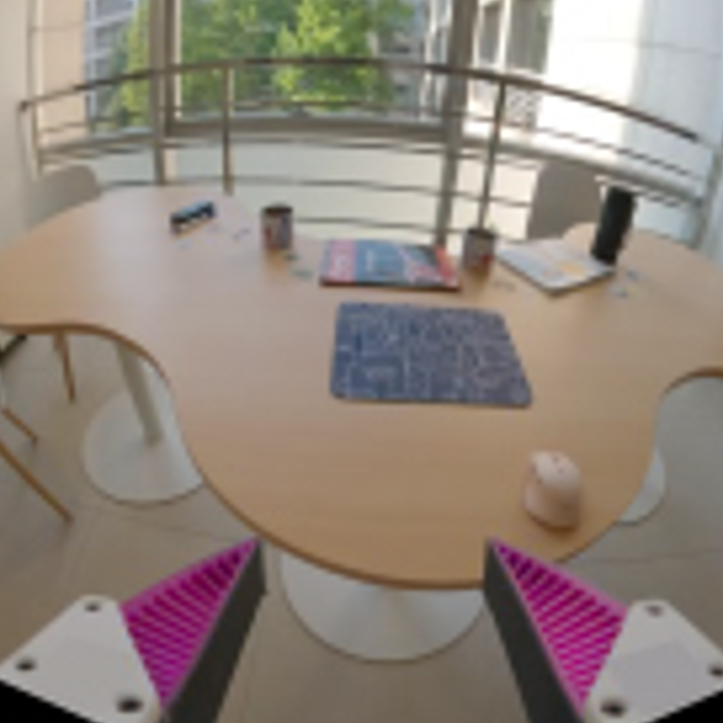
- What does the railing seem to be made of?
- The railing seems to be made of metal.
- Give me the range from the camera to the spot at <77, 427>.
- 1.57 m
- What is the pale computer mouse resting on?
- The mouse is on the wooden table.
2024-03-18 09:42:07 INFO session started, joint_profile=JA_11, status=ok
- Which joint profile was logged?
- The logged joint profile was JA_11.
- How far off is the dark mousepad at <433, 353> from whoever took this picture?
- 0.74 m
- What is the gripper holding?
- Nothing
